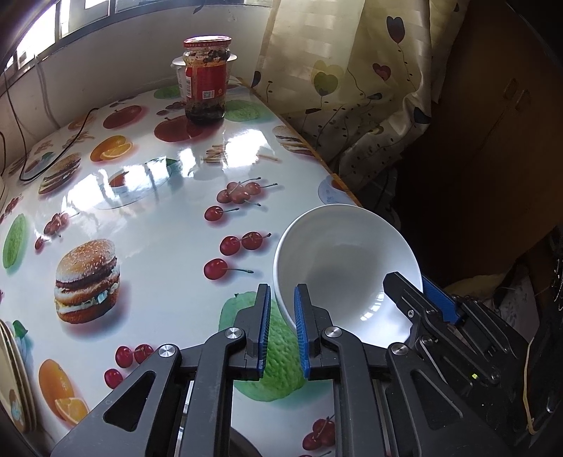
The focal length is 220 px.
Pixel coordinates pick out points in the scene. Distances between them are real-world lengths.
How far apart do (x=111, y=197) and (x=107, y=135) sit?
0.543ft

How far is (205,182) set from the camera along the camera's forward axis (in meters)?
0.224

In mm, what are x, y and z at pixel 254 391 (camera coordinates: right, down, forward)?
(-19, 117, 132)

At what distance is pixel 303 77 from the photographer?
34.6 centimetres

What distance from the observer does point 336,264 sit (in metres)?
0.164

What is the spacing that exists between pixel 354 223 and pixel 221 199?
5.25 inches

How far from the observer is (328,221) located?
15.5 cm

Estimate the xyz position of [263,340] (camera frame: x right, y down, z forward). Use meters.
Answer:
(-0.007, 0.040, 0.076)

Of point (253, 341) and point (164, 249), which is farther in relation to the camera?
point (164, 249)

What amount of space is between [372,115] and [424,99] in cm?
13.6

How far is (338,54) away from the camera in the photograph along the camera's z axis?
284mm

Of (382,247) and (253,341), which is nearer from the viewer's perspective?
(253,341)

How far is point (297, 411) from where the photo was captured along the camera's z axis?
0.127m

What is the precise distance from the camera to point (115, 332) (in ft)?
0.421

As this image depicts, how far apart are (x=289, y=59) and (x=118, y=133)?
34.9 centimetres

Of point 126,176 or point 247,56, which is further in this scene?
point 247,56

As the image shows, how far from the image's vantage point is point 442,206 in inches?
25.47

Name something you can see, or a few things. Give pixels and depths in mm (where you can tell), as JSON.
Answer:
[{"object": "fruit-print table", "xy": [148, 229], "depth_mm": 183}, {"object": "white bowl", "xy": [345, 260], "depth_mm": 164}, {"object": "black cable", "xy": [59, 156]}, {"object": "red-labelled jar", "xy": [206, 81], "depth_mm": 224}]
